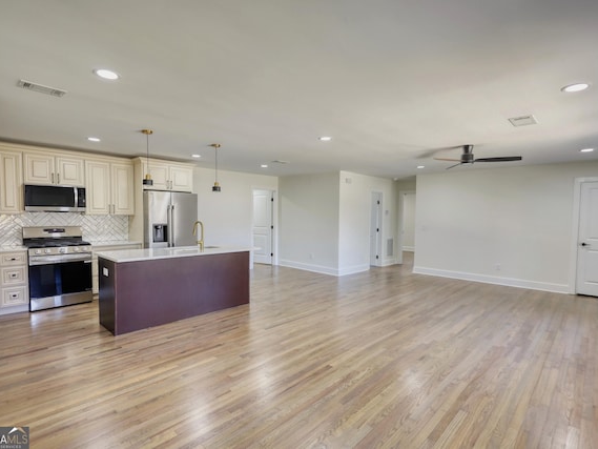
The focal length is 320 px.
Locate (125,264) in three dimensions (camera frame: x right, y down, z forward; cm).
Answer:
(-206, 47, 380)

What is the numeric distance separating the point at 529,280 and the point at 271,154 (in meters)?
5.61

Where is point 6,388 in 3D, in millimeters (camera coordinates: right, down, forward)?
(-2362, 1325, 2586)

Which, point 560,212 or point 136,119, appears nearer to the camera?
point 136,119

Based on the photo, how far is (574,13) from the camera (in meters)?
1.56

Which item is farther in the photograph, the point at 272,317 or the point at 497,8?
the point at 272,317

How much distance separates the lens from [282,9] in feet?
5.13

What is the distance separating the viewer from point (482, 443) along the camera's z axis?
6.72 ft

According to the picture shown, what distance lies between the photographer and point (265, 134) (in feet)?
13.1

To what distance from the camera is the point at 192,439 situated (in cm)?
204

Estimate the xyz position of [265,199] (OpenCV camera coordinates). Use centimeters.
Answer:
(-94, -71, 894)

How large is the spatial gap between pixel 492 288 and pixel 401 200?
12.2 ft

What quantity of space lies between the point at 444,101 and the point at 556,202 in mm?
4901

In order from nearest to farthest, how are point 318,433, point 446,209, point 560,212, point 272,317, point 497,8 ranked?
point 497,8, point 318,433, point 272,317, point 560,212, point 446,209

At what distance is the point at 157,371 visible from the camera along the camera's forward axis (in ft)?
9.48

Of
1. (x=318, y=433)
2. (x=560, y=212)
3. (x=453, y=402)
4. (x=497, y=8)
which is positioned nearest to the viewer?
(x=497, y=8)

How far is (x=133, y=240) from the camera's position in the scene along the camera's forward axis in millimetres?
5893

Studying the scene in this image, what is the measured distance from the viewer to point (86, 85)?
2.53 m

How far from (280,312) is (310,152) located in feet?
8.35

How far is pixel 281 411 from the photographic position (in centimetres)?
234

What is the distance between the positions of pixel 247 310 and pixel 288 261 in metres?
3.90

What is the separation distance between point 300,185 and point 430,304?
4.38 m

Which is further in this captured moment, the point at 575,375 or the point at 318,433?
the point at 575,375
